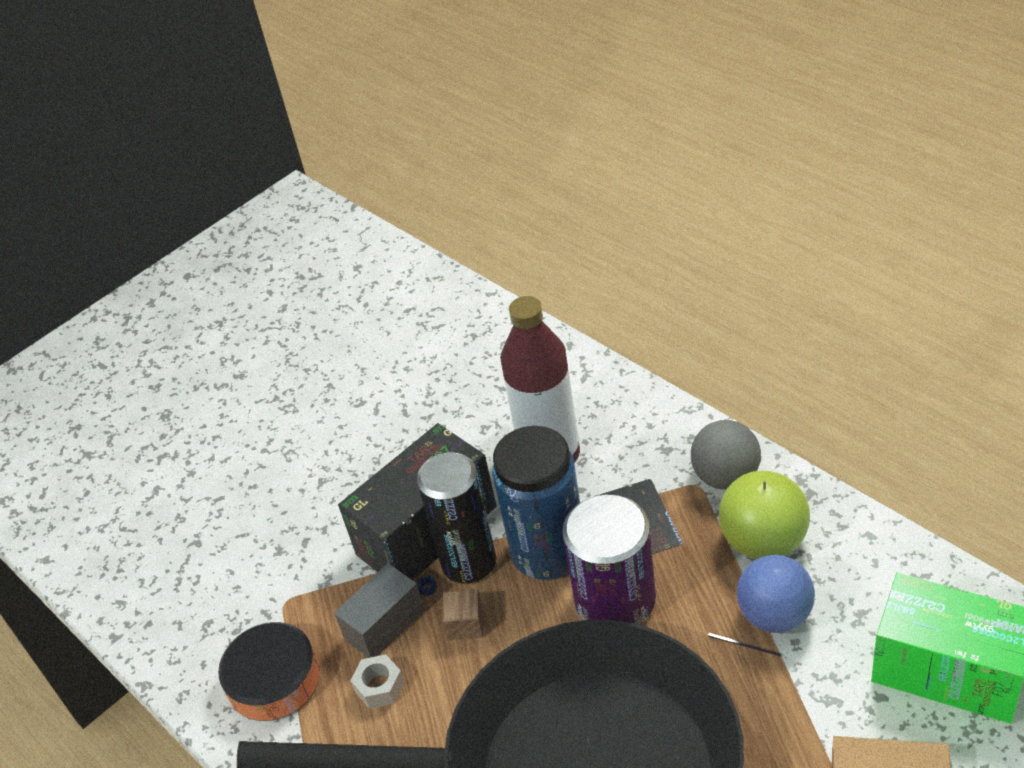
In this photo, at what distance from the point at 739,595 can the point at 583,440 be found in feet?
0.883

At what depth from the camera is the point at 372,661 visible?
1187 mm

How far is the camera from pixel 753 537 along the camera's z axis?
1186 mm

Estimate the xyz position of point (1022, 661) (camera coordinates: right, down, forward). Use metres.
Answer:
(0.398, 0.216, 1.048)

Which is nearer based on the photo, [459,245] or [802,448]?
[802,448]

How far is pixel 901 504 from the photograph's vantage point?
6.645ft

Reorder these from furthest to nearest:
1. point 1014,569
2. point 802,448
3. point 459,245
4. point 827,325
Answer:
point 459,245, point 827,325, point 802,448, point 1014,569

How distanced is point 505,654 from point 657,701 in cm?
13.5

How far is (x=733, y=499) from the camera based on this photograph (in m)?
1.201

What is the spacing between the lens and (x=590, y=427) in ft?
4.505

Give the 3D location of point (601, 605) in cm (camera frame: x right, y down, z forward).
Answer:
(7.8, 19.2, 116.8)

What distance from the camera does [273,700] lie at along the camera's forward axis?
115.9cm

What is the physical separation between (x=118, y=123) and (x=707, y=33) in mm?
1766

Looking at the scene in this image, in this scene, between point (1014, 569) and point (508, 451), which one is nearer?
point (508, 451)

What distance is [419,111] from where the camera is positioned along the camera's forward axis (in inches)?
114.93

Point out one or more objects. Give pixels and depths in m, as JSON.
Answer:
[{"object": "block", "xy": [379, 611], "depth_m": 1.196}, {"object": "jar", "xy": [535, 498], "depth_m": 1.157}]

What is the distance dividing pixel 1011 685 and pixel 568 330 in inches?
24.10

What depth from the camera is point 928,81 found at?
275.2cm
